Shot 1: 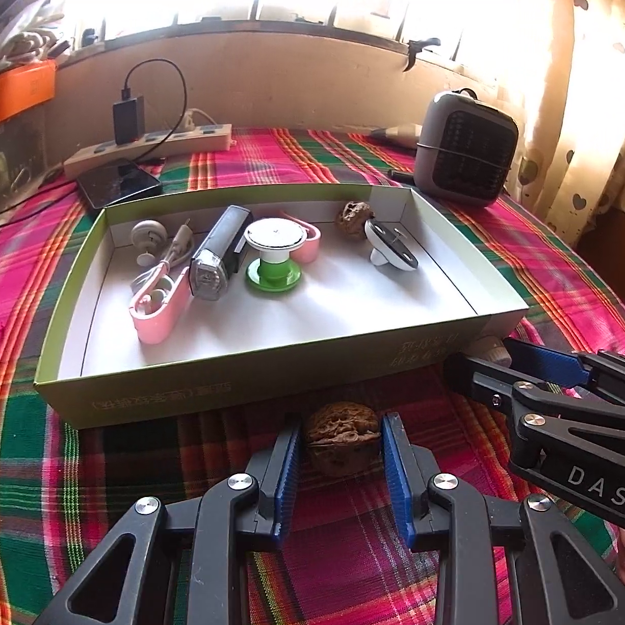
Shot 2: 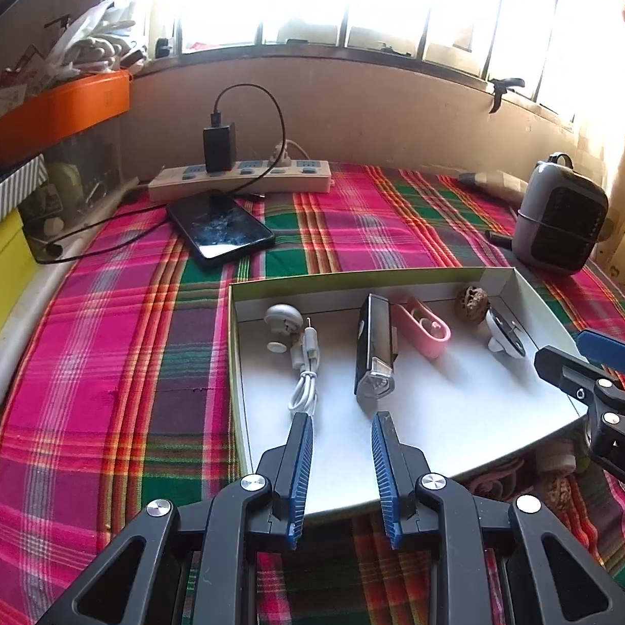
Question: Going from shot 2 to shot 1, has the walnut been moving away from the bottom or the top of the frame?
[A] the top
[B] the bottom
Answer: A

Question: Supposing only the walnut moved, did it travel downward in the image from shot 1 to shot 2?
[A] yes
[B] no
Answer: B

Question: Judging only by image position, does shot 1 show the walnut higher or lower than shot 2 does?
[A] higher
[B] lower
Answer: B

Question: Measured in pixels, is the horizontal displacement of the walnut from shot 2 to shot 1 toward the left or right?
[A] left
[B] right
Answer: A

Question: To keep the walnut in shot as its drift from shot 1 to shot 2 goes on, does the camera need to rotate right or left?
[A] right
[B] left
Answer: A

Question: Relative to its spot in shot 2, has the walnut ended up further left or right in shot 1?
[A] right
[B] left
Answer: B

